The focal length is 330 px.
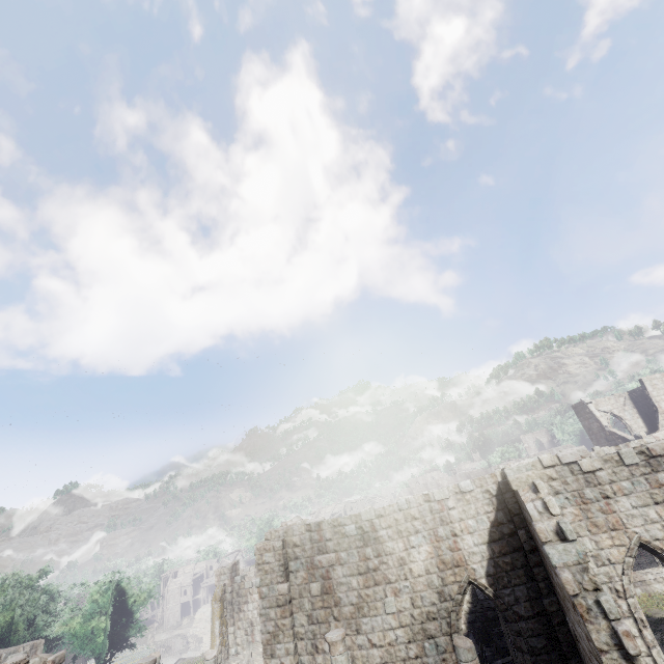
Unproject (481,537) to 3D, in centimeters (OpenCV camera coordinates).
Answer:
(521, 716, 1154)

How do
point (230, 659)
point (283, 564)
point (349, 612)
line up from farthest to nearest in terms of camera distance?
point (230, 659)
point (283, 564)
point (349, 612)

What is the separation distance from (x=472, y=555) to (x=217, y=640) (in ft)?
63.7

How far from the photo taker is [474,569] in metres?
11.3

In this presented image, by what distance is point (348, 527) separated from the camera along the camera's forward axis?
13.1 m

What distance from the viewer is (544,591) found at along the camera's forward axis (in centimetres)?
1020

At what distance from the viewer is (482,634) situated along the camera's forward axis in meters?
16.1

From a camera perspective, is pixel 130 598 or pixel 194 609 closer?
pixel 130 598

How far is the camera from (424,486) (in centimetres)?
5669

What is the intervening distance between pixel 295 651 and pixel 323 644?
41.7 inches

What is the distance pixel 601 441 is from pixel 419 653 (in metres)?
26.5

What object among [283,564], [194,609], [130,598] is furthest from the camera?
[194,609]

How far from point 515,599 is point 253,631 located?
18.9 metres

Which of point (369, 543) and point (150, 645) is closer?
point (369, 543)

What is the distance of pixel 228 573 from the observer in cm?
2333

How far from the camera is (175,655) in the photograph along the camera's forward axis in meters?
52.1

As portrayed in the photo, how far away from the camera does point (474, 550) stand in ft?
37.7

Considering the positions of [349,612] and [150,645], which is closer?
[349,612]

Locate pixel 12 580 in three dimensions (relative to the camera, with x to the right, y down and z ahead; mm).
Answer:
(-35555, 27692, 37000)

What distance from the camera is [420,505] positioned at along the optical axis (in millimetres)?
12633

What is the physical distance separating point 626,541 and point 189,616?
87.7 m

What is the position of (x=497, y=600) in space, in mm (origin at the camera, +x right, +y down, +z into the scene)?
(5354, 8678, 10742)

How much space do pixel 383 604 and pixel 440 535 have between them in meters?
3.13
